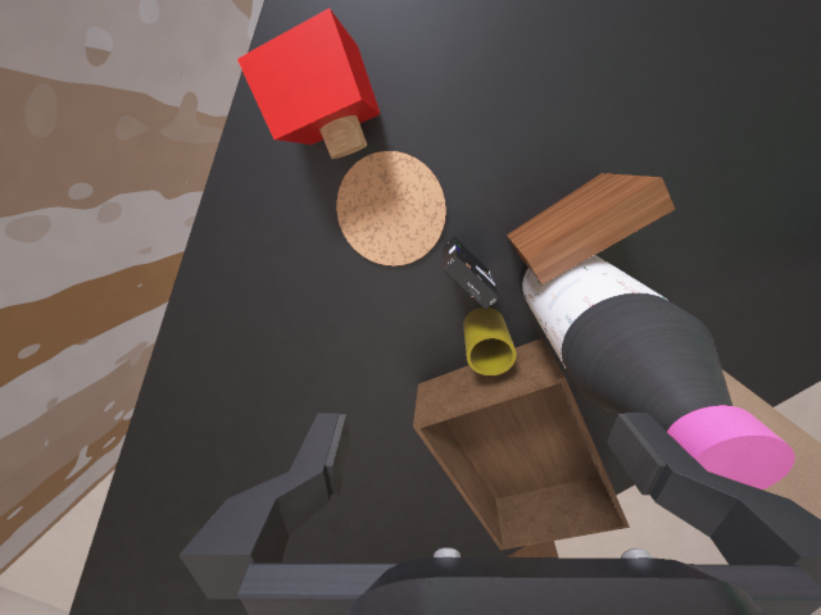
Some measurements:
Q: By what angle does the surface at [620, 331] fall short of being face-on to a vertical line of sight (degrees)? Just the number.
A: 63
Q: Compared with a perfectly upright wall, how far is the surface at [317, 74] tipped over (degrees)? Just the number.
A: 90
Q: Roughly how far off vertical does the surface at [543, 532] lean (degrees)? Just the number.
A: 1
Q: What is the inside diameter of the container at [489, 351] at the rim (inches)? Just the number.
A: 1.4
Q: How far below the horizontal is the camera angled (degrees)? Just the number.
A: 64
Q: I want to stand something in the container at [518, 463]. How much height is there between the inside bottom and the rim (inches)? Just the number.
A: 2.2
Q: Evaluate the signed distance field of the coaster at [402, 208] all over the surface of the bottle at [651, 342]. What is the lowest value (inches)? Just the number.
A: 3.1
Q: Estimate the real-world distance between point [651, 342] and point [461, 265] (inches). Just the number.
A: 4.5
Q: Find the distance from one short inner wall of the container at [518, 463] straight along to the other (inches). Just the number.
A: 8.0
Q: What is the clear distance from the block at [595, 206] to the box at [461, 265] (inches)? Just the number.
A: 1.1
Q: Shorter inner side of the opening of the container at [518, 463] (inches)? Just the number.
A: 5.2
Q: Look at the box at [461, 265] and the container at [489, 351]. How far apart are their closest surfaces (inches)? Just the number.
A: 1.1
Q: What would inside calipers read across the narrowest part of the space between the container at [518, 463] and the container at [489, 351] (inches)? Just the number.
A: 0.7
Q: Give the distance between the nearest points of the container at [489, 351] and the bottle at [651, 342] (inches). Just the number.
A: 1.0
